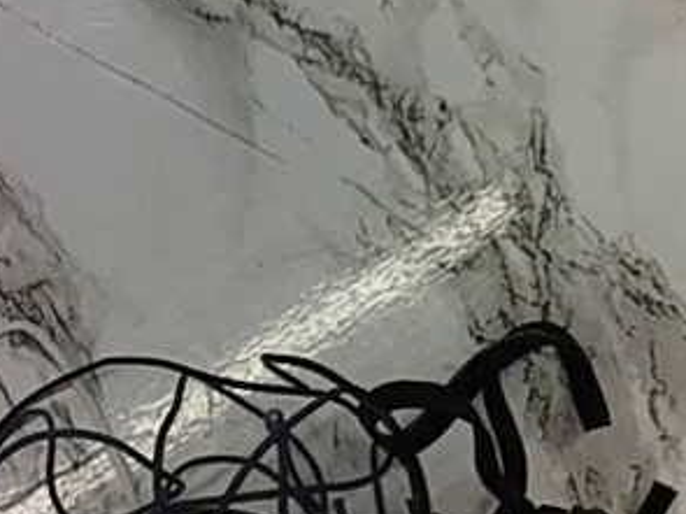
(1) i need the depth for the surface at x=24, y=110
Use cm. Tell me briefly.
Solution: The camera is separated from the surface at x=24, y=110 by 22.8 cm.
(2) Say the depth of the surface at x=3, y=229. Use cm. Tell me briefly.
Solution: From the viewpoint of this photo, the surface at x=3, y=229 is 22.0 cm away.
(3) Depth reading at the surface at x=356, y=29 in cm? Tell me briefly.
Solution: Relative to the camera, the surface at x=356, y=29 sits at a depth of 24.2 cm.
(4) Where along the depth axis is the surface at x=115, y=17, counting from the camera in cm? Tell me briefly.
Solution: The z-distance from the camera to the surface at x=115, y=17 is 23.7 cm.
